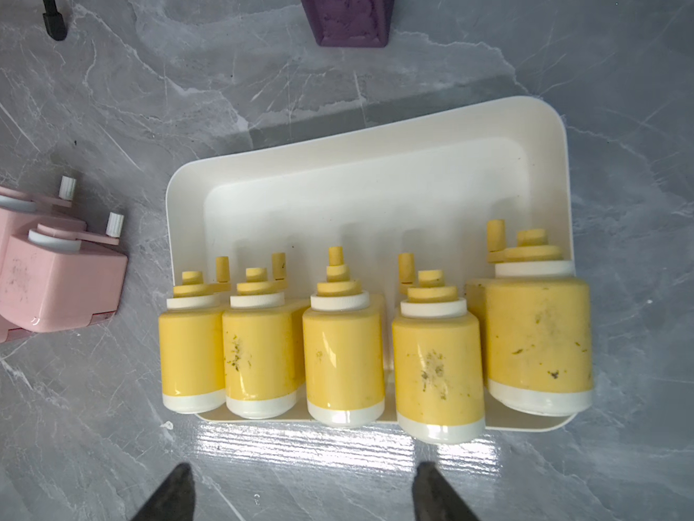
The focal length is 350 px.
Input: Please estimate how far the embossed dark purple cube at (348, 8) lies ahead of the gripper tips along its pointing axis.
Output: Close to 22.4 centimetres.
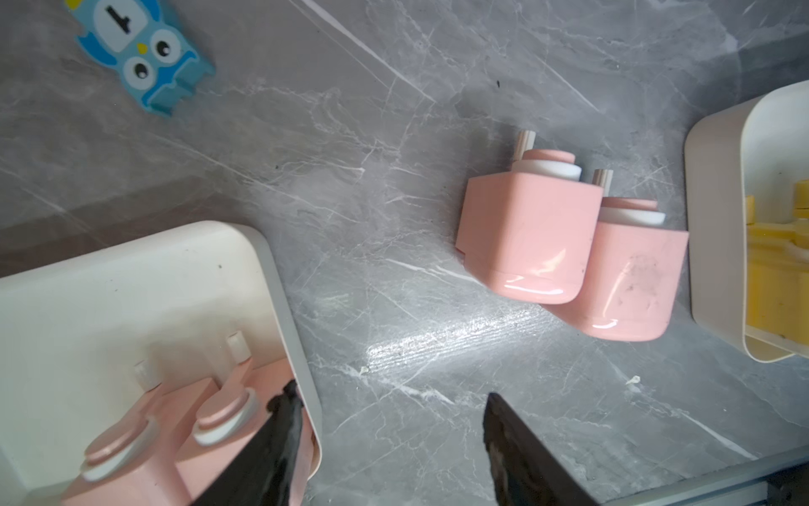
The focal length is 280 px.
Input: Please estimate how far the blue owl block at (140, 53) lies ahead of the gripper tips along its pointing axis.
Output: Close to 14.1 centimetres.
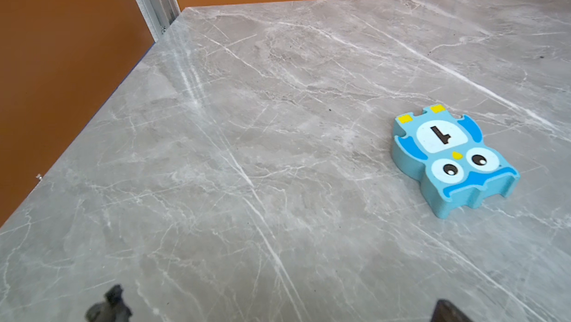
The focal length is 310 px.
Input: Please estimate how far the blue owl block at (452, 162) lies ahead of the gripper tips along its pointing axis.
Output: Close to 10.1 centimetres.
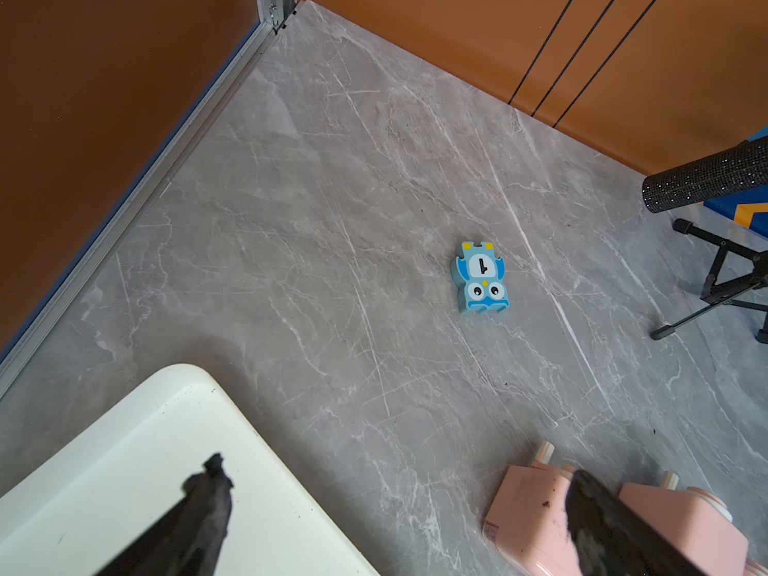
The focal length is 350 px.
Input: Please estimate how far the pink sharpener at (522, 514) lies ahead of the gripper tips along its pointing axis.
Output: Close to 9.6 centimetres.
